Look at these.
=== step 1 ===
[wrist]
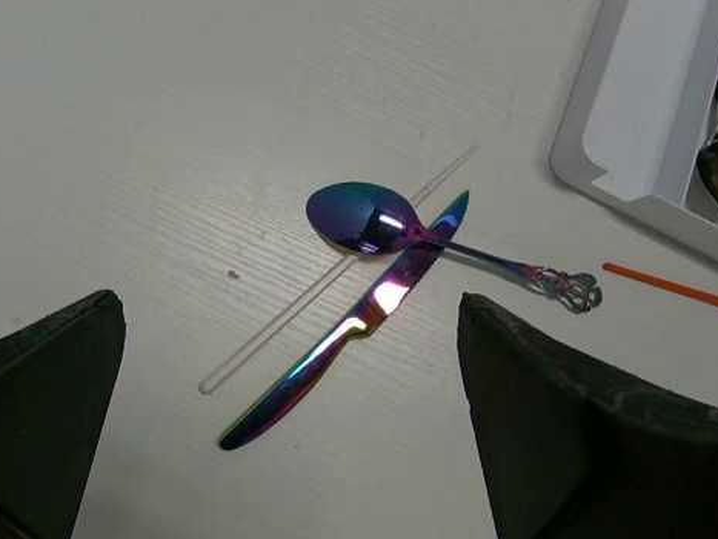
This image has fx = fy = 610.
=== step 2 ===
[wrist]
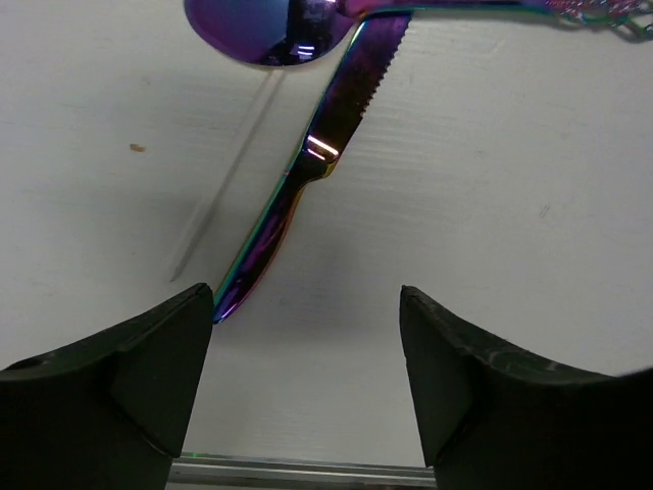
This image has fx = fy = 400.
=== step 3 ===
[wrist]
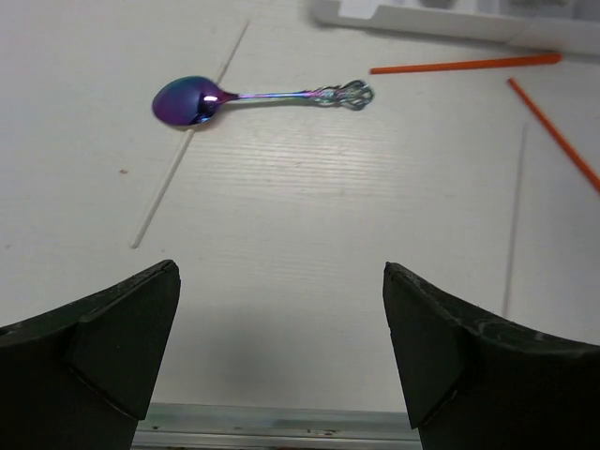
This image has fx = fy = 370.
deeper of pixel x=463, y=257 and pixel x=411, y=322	pixel x=463, y=257
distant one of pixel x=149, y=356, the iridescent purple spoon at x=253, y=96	the iridescent purple spoon at x=253, y=96
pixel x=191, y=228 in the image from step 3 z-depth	33.4 centimeters
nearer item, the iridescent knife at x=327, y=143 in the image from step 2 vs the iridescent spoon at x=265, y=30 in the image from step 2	the iridescent spoon
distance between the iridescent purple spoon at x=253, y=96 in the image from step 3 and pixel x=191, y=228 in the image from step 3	13.3 centimeters
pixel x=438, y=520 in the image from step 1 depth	36.2 centimeters
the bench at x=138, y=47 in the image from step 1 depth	35.3 centimeters
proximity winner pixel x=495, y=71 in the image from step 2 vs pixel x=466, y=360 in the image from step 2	pixel x=466, y=360 in the image from step 2
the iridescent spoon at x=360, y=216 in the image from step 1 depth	36.2 centimeters
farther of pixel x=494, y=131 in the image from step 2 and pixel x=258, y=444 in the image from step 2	pixel x=258, y=444 in the image from step 2
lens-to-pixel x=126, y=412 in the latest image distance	10.3 centimeters
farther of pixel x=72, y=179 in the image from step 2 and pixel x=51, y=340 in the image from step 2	pixel x=51, y=340 in the image from step 2
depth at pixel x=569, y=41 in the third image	33.5 centimeters
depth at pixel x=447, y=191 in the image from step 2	19.4 centimeters
